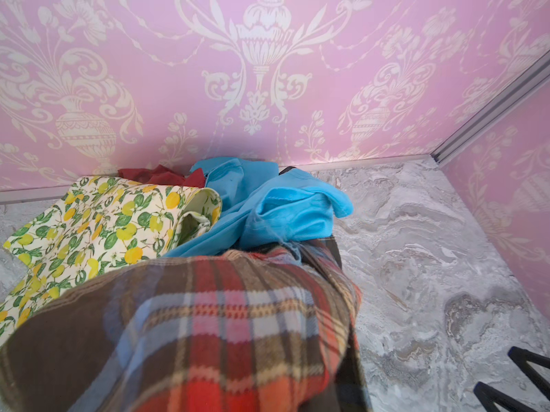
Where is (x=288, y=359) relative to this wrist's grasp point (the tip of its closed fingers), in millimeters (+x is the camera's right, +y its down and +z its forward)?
(10, -8, -27)

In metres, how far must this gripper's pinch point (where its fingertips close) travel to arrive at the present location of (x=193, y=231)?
0.233

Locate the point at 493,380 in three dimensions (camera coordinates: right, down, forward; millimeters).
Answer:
(385, 290, 439)

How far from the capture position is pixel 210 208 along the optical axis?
31.0 centimetres

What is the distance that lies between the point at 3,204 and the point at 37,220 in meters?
0.073

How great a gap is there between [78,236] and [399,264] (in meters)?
0.595

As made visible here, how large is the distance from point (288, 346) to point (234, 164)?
15.79 inches

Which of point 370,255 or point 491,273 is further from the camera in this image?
point 491,273

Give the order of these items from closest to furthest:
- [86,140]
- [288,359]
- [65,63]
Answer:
[288,359] → [65,63] → [86,140]

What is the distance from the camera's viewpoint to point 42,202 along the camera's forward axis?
0.407 meters

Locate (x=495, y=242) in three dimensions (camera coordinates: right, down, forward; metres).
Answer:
(0.576, 0.089, 0.644)

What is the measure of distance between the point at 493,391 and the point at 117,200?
498mm

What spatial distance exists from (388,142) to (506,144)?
268 millimetres

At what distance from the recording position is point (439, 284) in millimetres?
507

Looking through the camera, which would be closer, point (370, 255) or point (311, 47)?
point (311, 47)

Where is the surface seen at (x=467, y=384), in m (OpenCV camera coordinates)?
(0.331, 0.289, 0.426)

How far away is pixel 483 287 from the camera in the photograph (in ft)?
1.727

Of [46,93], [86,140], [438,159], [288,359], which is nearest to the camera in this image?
[288,359]

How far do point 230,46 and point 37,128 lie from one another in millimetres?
322

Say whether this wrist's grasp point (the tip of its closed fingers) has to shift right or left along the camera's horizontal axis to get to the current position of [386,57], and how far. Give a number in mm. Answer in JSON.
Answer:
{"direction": "right", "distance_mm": 194}

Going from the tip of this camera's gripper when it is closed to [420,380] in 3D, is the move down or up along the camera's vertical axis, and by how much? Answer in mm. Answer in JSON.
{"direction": "down", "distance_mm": 226}

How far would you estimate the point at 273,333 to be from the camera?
7.1cm

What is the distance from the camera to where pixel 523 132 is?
1.858 feet

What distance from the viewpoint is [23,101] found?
30.1 centimetres

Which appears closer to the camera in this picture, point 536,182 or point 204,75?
point 204,75

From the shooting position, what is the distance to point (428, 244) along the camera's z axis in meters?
0.550

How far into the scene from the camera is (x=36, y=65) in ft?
0.890
